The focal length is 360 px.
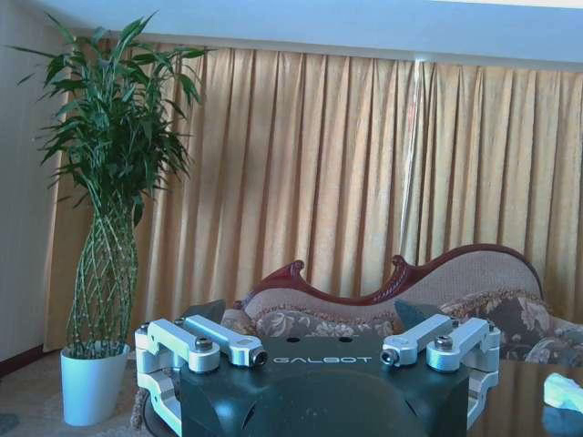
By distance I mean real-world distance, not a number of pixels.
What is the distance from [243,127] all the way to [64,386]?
1.902 meters

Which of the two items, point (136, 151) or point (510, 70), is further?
point (510, 70)

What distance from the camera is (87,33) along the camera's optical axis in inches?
96.26

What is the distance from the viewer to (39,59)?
7.513 ft

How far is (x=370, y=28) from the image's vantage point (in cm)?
209.3

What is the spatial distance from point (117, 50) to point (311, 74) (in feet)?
4.296

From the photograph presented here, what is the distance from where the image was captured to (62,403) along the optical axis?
1.976m

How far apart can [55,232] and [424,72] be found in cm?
291.3

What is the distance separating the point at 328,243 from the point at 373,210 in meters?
0.397

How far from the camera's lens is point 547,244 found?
254.0 centimetres

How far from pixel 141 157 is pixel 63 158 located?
1087 millimetres

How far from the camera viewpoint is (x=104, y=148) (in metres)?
1.801

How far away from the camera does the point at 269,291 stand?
1.991 metres

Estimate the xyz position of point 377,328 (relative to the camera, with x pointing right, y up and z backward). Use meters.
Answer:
(0.419, -0.518, -1.764)

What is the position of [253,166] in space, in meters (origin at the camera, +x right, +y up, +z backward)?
(-0.281, 0.414, -2.595)

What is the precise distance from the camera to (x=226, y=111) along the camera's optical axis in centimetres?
260.3

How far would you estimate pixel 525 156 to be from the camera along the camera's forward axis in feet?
8.360

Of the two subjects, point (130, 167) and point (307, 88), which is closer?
point (130, 167)

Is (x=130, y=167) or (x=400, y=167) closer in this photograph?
(x=130, y=167)

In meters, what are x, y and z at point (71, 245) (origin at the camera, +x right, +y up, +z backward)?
(-1.605, -0.160, -2.584)

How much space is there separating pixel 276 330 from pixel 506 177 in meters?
2.019
